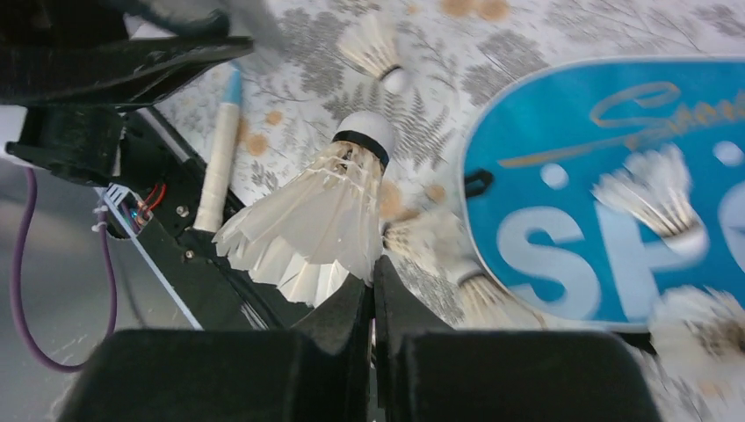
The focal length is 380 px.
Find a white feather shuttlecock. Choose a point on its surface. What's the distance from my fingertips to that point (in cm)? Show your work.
Where the fingertips would meet: at (374, 262), depth: about 14.9 cm
White feather shuttlecock: at (645, 191), depth: about 28.7 cm
Forward = object depth - fingertip depth = 28.7 - 14.9 = 13.8 cm
Right of the fingertips: about 20.6 cm
Down from the fingertips: about -3.7 cm
Total distance = sqrt(forward^2 + right^2 + down^2) = sqrt(13.8^2 + 20.6^2 + (-3.7)^2) = 25.1 cm
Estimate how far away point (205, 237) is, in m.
0.452
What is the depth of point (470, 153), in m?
0.364
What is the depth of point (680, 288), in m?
0.300
